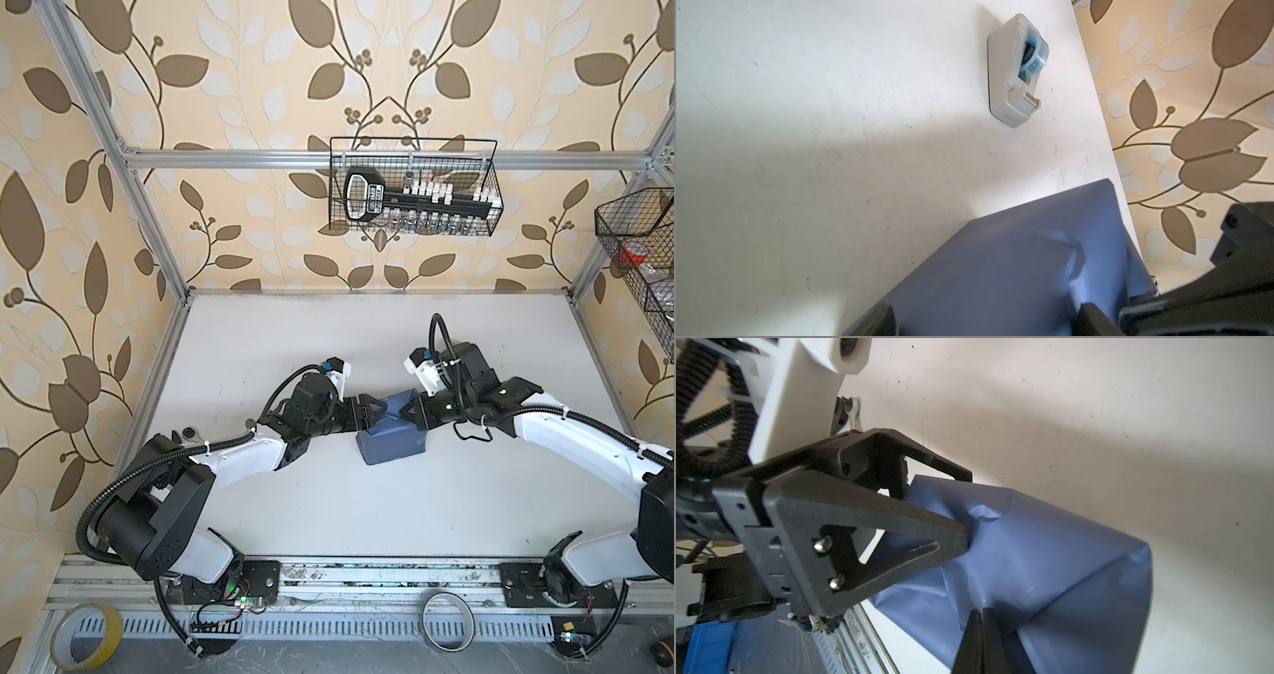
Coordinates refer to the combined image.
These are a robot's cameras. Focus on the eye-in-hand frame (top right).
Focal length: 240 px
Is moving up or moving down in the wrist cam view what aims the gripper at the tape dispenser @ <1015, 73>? up
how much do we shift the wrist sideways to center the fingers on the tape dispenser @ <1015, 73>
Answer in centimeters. right: 3.4
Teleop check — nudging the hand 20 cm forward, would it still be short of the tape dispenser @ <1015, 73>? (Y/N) Y
